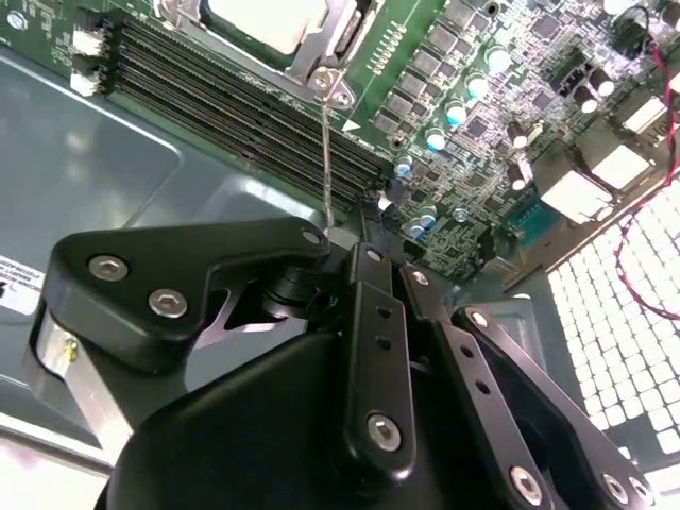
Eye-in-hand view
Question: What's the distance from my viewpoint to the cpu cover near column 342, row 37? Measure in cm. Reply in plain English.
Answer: Somewhere near 16.9cm.

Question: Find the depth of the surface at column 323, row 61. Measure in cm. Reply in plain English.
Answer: 17.8cm.

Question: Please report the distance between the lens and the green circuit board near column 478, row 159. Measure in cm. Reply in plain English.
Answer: 20.0cm.

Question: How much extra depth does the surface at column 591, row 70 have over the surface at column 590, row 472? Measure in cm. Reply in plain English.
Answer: About 8.0cm further away.

